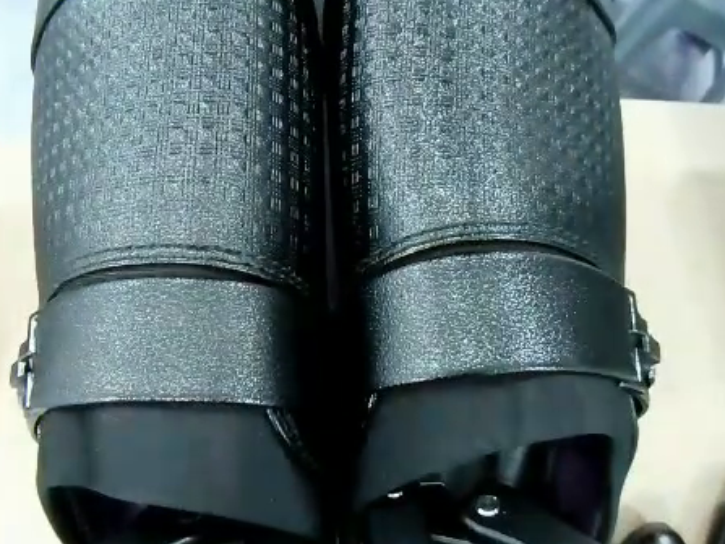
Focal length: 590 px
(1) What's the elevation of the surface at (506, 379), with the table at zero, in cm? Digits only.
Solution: 20.8
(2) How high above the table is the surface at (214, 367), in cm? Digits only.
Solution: 20.9
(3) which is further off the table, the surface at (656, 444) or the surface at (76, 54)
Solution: surface at (76, 54)
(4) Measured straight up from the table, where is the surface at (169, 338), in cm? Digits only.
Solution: 21.0
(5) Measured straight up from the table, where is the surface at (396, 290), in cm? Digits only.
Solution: 20.2
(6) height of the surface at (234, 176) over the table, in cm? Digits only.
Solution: 20.5
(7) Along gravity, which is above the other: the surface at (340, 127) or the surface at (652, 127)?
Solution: surface at (340, 127)
